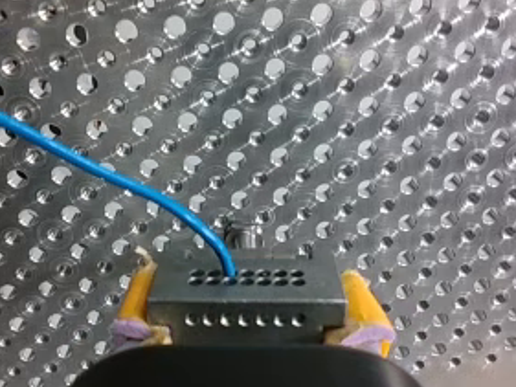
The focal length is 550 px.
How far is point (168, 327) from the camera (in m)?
0.133
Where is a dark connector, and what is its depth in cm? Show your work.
Pixel: (245, 294)
Endpoints: (149, 292), (345, 307)
Apparent size = sqrt((345 - 149)**2 + (307 - 292)**2) = 197 px
True size ~ 4.7 cm
Distance = focal length * true size / apparent size = 550 * 4.7 / 197 = 13.1 cm
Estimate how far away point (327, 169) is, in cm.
25.5
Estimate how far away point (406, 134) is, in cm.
24.9
